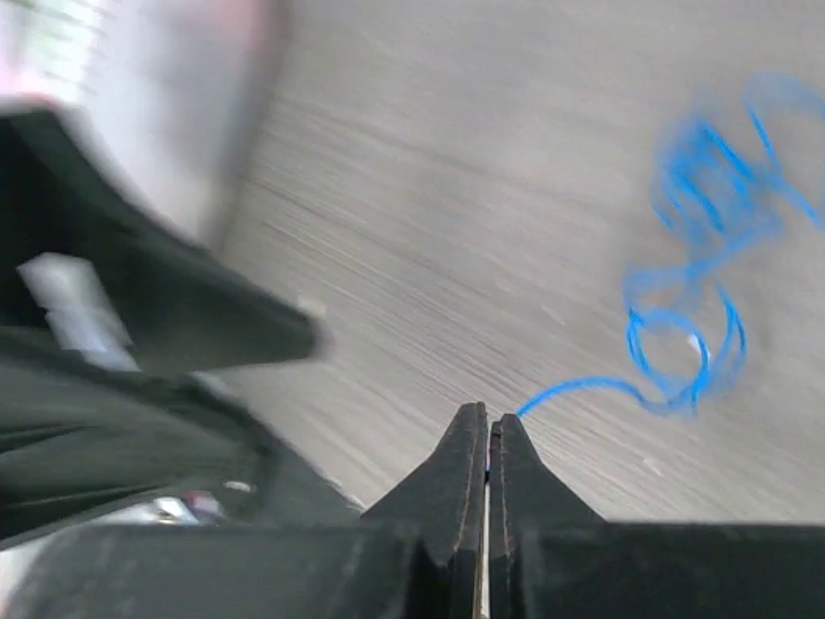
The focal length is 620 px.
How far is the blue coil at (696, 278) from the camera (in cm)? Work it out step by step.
Real span ≈ 16.7 cm
Endpoints: (632, 395), (803, 85)
Span in pixels = √((803 − 632)² + (395 − 85)²) = 354 px
Distance = focal length × real span ÷ span in pixels = 620 × 16.7 ÷ 354 = 29.2 cm
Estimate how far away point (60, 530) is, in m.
0.168
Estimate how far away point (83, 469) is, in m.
0.165
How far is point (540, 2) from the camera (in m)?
0.365
